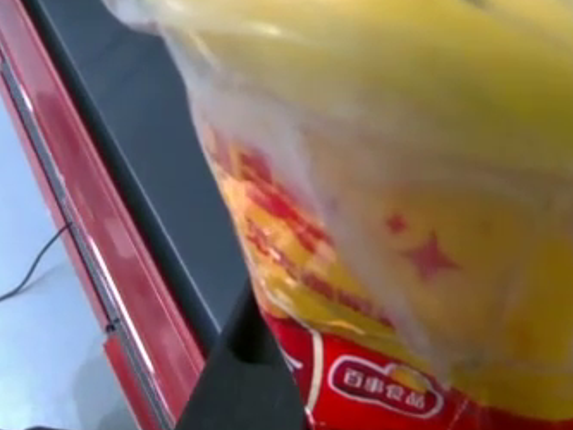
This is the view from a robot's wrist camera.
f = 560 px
The z-distance from the camera to the surface at (179, 214) is twenty-seven centimetres.
The estimated depth of the surface at (40, 386) from the camera is one hundred ten centimetres.
The range from the camera to the surface at (55, 284) is one hundred twenty centimetres.
Along the camera's viewing axis, the surface at (26, 272) is one hundred twenty-one centimetres out.
The front-to-back separation from the surface at (30, 391) back to the surface at (2, 136) is thirty centimetres.
